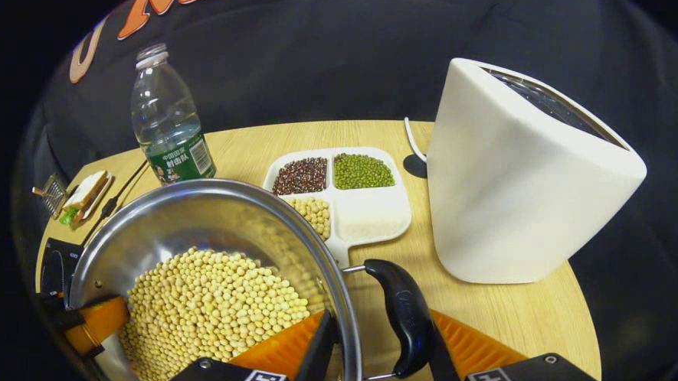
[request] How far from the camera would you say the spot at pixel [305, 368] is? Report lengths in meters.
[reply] Depth: 0.07m.
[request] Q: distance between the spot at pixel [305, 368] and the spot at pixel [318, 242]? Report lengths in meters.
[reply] Best guess: 0.08m.
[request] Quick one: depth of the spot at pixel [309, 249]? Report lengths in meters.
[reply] Its depth is about 0.14m.
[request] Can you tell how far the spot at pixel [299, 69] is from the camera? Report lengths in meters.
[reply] Somewhere near 0.45m.
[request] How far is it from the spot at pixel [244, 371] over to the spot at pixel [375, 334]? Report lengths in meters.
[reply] The distance is about 0.14m.
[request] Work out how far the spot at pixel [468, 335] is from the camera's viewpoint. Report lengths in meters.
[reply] Close to 0.09m.
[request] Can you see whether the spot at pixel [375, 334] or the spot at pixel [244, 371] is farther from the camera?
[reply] The spot at pixel [375, 334].
